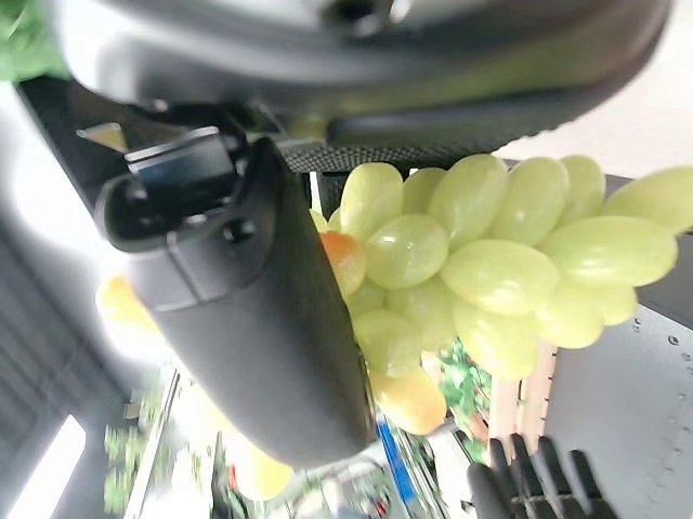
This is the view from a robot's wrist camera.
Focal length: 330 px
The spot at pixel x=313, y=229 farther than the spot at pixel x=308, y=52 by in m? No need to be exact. In this image, the spot at pixel x=313, y=229 is behind the spot at pixel x=308, y=52 by roughly 0.02 metres.
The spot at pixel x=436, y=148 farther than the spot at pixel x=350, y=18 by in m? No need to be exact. In this image, the spot at pixel x=436, y=148 is behind the spot at pixel x=350, y=18 by roughly 0.07 metres.
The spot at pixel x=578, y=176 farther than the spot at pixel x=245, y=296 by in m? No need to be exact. In this image, the spot at pixel x=578, y=176 is behind the spot at pixel x=245, y=296 by roughly 0.07 metres.
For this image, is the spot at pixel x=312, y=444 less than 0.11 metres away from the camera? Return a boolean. True
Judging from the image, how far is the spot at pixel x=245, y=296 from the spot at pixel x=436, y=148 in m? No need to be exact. The spot at pixel x=436, y=148 lies at a distance from the spot at pixel x=245, y=296 of about 0.09 metres.
